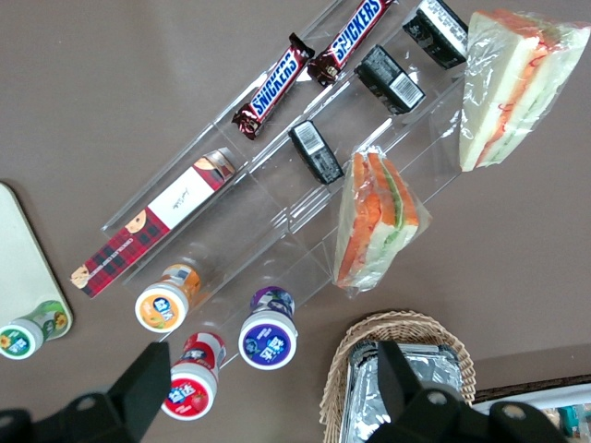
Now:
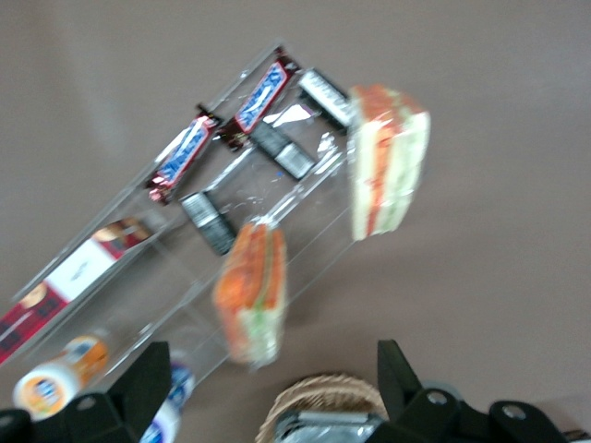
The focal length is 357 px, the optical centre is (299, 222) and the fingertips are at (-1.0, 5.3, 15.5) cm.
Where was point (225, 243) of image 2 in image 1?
[333, 171]
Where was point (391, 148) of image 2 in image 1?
[539, 68]
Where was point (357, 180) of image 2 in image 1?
[489, 104]
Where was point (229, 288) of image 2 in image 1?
[368, 204]
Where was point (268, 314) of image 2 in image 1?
[405, 232]
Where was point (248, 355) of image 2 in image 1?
[353, 280]
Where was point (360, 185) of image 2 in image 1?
[490, 110]
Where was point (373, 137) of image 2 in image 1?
[526, 54]
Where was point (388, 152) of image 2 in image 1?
[534, 72]
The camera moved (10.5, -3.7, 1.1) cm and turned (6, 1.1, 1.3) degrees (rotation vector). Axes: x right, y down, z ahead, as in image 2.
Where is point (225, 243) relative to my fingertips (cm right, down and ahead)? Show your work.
Match in image 1: (333, 171)
Lens distortion: small
Corrected for the turn = (333, 171) rotated by (-6, -1.1, -1.3) degrees = (325, 208)
Parallax in x = 325 − 225 = 100 px
Pixels from centre = 325 − 299 = 26 px
Depth = (focal length × move right − pixels from centre × move ahead) / parallax = (357 × 10.5 − 26 × 1.1) / 100 = (3748.5 − 28.6) / 100 = 3719.9 / 100 = 37.2 cm
Right of the camera = (x − centre x) × depth / focal length = (225 − 299) × 37.2 / 357 = -7.7 cm
Down from the camera = (y − centre y) × depth / focal length = (243 − 222) × 37.2 / 357 = 2.2 cm
From the fingertips = (right, down, depth) − fingertips = (-7.7, 2.2, 37.2) − (-1.0, 5.3, 15.5) = (-6.7, -3.1, 21.7) cm
Would the fingertips close on that exact spot? no
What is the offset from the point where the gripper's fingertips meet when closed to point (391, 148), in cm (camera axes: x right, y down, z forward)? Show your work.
Match in image 1: (539, 68)
Lens distortion: small
Corrected for the turn = (539, 68) rotated by (-6, -1.1, -1.3) degrees = (517, 107)
Parallax in x = 517 − 391 = 126 px
Pixels from centre = 517 − 299 = 218 px
Depth = (focal length × move right − pixels from centre × move ahead) / parallax = (357 × 10.5 − 218 × 1.1) / 126 = (3748.5 − 239.8) / 126 = 3508.7 / 126 = 27.8 cm
Right of the camera = (x − centre x) × depth / focal length = (391 − 299) × 27.8 / 357 = 7.2 cm
Down from the camera = (y − centre y) × depth / focal length = (148 − 222) × 27.8 / 357 = -5.8 cm
From the fingertips = (right, down, depth) − fingertips = (7.2, -5.8, 27.8) − (-1.0, 5.3, 15.5) = (8.2, -11.1, 12.3) cm
Would the fingertips close on that exact spot? no
